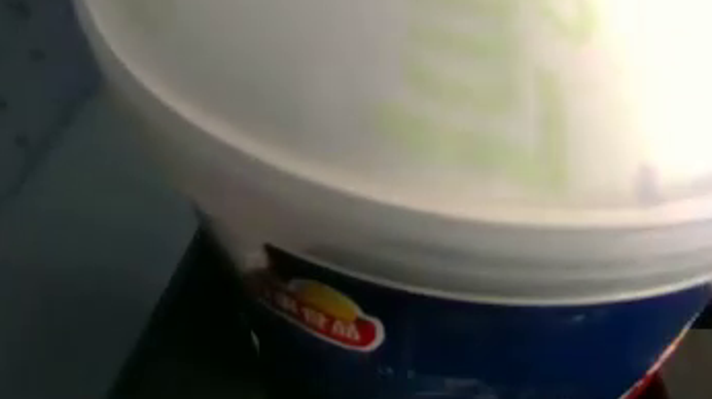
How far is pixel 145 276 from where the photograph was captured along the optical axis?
0.249m

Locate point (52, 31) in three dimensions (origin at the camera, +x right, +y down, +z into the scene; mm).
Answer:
(-116, -64, 256)

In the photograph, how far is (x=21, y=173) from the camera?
261mm

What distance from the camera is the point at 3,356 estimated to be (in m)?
0.234

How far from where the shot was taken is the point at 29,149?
263 millimetres

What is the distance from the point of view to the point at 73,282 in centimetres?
24.7

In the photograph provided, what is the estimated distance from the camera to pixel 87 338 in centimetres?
23.8

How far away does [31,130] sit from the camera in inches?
10.22

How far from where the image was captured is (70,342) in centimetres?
23.7

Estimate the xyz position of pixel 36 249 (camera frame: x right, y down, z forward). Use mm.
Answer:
(-118, 19, 254)

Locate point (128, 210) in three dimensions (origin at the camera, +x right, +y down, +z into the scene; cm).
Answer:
(-8.8, 0.4, 26.4)

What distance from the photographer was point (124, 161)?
0.277m
